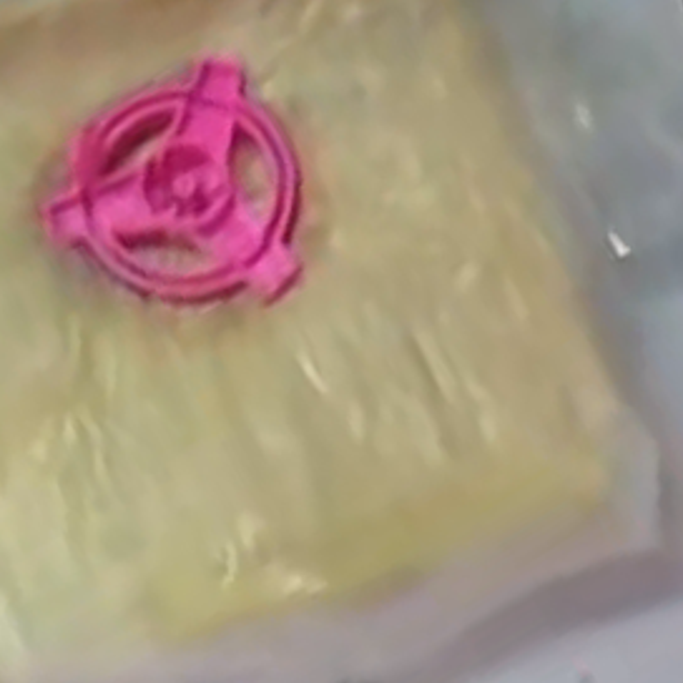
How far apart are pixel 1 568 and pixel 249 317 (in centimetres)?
7.5

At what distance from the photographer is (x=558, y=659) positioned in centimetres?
36.0

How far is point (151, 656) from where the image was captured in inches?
12.57

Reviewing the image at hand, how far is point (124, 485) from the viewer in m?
0.335

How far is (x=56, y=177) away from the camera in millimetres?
357

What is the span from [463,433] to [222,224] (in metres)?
0.072

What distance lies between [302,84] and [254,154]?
2.0 cm

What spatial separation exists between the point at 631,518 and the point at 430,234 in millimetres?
73

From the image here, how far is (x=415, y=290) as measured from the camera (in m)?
0.350

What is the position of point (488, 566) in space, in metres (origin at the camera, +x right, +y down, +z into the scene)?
(0.029, 0.045, 0.330)

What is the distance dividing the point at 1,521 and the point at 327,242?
3.63 inches

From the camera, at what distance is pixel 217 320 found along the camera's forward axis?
353mm

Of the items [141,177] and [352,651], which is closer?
[352,651]

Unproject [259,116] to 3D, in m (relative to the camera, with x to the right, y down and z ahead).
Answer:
(-0.018, -0.051, 0.364)

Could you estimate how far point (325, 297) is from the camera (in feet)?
1.160

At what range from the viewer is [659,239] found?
35.5 cm

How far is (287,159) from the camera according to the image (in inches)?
14.28

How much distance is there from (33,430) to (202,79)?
88 mm

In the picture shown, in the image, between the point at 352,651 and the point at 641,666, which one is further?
the point at 641,666

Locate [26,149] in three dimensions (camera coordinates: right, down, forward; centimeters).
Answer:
(-7.0, -4.3, 35.6)
